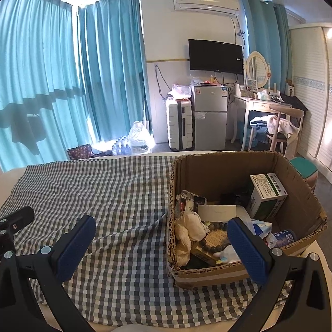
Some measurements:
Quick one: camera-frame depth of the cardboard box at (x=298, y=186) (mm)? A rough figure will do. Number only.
240

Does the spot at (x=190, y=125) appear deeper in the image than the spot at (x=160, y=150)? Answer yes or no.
no

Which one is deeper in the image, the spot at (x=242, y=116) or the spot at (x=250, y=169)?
spot at (x=242, y=116)

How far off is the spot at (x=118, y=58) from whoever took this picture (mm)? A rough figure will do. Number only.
1710

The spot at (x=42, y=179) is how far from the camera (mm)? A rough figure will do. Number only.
550

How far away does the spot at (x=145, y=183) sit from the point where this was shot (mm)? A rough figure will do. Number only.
485

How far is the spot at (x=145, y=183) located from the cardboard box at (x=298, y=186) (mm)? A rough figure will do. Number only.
417

